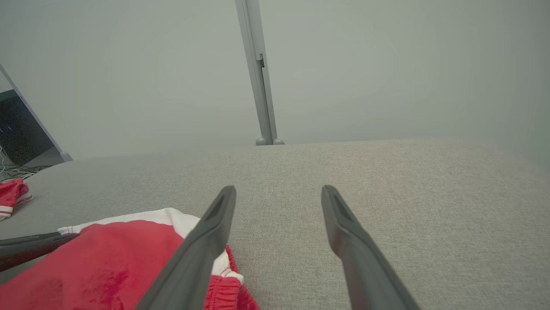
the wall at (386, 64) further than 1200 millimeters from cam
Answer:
No
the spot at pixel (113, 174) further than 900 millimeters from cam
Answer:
No
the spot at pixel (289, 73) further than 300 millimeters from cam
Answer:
Yes
